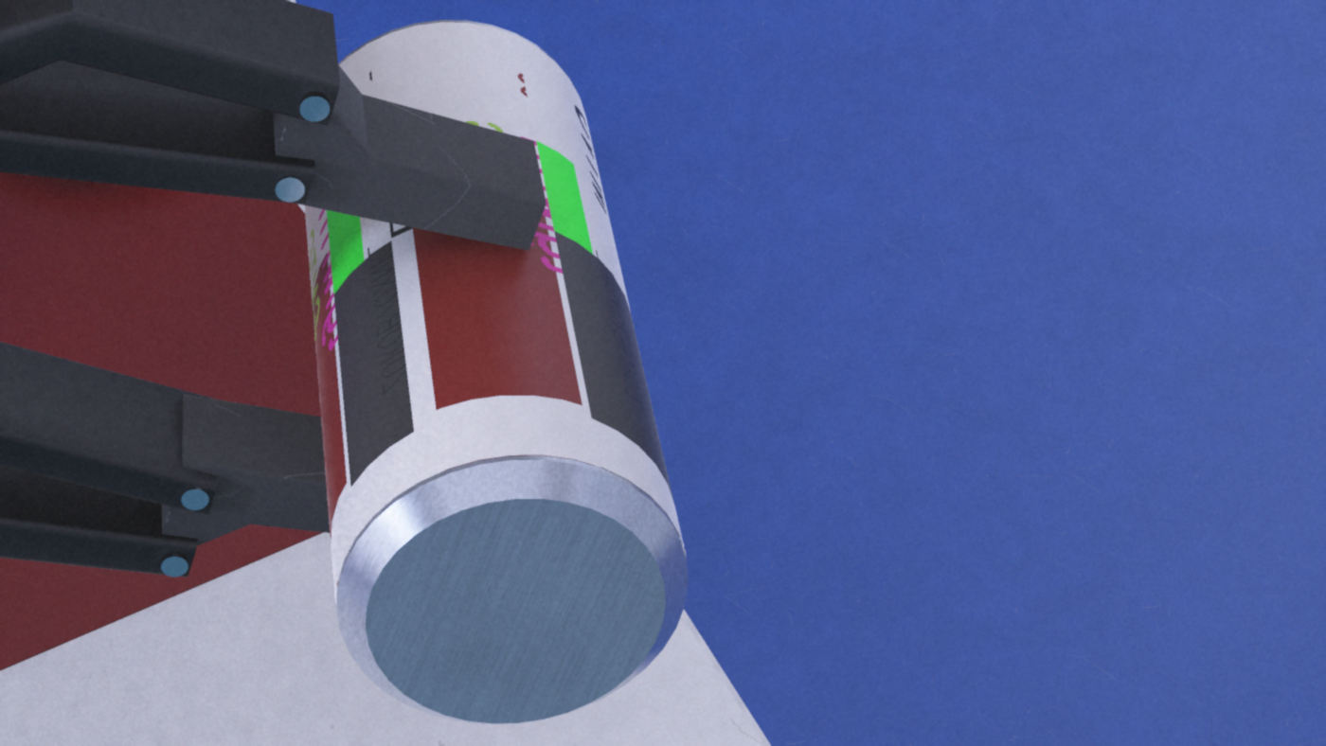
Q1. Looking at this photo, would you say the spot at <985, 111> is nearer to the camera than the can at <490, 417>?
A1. No.

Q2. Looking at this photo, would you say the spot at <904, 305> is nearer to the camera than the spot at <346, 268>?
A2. No.

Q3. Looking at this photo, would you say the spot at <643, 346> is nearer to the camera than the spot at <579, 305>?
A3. No.

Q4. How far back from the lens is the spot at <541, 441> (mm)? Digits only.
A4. 413

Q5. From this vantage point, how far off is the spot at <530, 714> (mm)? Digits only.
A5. 435

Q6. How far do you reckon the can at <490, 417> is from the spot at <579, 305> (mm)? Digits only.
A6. 37

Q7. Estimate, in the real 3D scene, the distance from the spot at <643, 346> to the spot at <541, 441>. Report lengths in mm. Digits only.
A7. 1221

